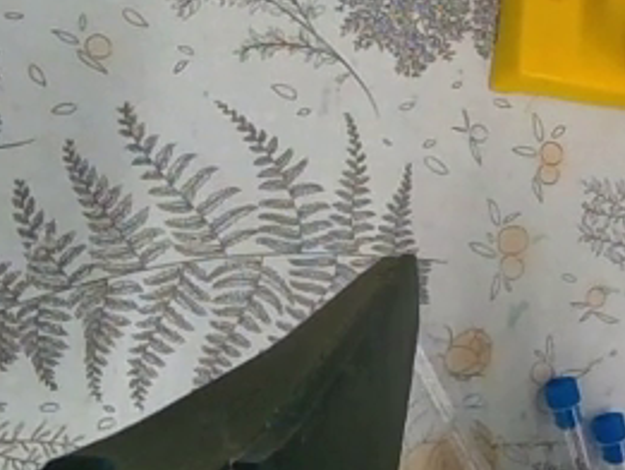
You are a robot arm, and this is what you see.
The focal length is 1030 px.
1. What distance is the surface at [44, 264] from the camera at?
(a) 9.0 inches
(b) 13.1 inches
b
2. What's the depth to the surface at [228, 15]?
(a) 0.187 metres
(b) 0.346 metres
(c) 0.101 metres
b
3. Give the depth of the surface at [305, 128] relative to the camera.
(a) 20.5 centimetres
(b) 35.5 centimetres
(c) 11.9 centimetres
b
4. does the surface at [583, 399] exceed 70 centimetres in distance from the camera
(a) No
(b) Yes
a
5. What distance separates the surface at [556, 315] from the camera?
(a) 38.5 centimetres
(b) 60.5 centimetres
a
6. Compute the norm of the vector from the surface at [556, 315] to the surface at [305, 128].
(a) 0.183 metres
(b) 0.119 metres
b
